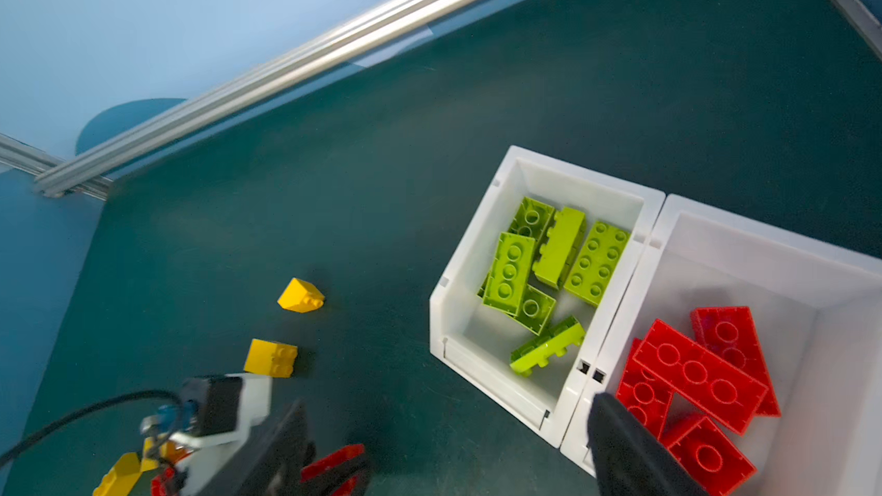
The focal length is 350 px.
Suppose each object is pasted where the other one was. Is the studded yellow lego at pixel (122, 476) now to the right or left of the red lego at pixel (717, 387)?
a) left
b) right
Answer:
b
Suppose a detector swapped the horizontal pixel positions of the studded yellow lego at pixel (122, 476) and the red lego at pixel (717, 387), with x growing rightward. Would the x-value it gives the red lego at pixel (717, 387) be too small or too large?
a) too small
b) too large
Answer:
a
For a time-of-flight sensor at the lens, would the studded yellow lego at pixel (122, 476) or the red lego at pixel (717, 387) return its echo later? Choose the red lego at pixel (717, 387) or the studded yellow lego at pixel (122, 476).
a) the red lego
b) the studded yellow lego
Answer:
b
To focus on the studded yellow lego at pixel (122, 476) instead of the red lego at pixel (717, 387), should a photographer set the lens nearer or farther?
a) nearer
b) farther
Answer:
b
